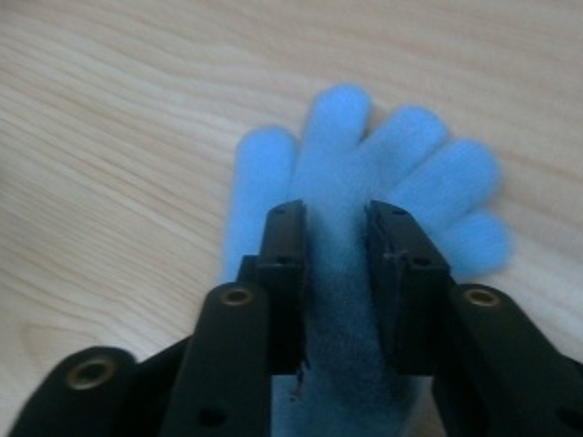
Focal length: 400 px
What's the depth to the blue glove @ <367, 172>?
roughly 4.5 inches
How far from the camera would you say point <314, 268> is?
roughly 3.9 inches
Give me the range from the camera to point <345, 50>.
roughly 6.2 inches
Is the separation between point <567, 166> and the camera under 11 inches?
yes
Give me the depth of point <139, 319>.
roughly 5.0 inches
Point <71, 57> is how far from the camera?
roughly 6.9 inches
